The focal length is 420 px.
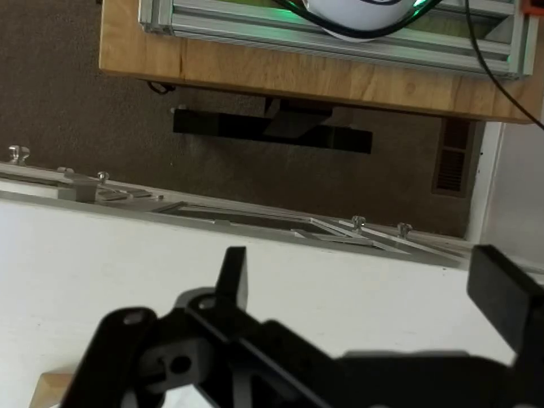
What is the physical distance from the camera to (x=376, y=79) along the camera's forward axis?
45.3cm

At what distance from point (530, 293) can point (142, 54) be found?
1.374 ft

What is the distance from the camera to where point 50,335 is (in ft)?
1.03

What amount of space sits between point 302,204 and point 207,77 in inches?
30.59

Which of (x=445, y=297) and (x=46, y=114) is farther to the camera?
(x=46, y=114)

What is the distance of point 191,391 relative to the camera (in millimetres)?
323

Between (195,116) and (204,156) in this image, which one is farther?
(204,156)

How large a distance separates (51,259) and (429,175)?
110.1 centimetres

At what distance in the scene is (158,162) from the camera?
1.16 meters

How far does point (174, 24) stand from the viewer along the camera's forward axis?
415mm

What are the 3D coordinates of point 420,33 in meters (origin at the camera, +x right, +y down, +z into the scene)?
(0.152, -0.176, 0.425)

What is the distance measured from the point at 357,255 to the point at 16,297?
0.851 ft

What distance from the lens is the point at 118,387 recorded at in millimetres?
85

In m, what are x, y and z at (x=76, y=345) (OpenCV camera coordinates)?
(-0.146, 0.106, 0.314)

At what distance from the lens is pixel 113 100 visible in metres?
1.14

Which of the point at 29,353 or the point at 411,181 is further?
the point at 411,181

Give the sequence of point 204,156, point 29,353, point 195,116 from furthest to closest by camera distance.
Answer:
point 204,156 → point 195,116 → point 29,353

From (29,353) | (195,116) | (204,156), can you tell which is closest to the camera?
(29,353)

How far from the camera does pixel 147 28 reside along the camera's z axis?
1.371 feet

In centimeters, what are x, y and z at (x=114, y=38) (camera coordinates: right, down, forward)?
(-16.2, -17.1, 43.3)

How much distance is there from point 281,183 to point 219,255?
0.87 meters

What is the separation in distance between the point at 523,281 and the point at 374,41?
0.36 metres

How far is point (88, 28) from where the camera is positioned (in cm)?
112.5
